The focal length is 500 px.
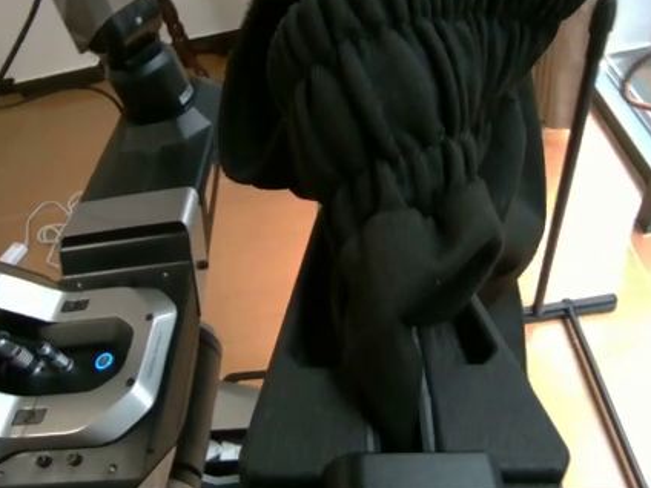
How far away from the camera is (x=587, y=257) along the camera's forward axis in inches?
55.65

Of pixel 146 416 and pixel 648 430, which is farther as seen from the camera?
pixel 648 430

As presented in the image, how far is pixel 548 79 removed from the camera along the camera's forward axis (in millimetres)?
1660

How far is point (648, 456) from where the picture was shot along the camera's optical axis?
1058 millimetres

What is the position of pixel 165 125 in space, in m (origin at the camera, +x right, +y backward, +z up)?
(-0.194, -0.595, 0.144)

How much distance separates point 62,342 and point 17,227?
6.512ft

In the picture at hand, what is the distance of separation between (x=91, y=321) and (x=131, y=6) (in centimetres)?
31.8

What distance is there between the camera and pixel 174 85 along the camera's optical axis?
1.924 feet

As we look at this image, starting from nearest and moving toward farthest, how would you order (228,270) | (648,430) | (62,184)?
1. (648,430)
2. (228,270)
3. (62,184)

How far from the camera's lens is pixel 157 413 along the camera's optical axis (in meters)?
0.403

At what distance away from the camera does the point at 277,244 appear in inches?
64.39

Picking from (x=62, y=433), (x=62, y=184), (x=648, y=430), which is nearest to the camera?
(x=62, y=433)

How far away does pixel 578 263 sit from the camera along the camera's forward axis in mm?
1408

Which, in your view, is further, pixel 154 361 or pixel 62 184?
pixel 62 184

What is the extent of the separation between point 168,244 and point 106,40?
0.729ft

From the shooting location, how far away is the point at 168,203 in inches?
20.44

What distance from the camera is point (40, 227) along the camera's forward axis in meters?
2.074

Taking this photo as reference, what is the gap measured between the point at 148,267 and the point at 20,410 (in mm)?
164

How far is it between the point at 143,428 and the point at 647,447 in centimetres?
112.5

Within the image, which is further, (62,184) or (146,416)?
(62,184)

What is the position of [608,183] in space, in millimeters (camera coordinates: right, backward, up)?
(911, -1561, 195)

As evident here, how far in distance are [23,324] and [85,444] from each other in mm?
133

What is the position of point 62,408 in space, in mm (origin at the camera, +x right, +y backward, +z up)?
(-210, -397, -132)
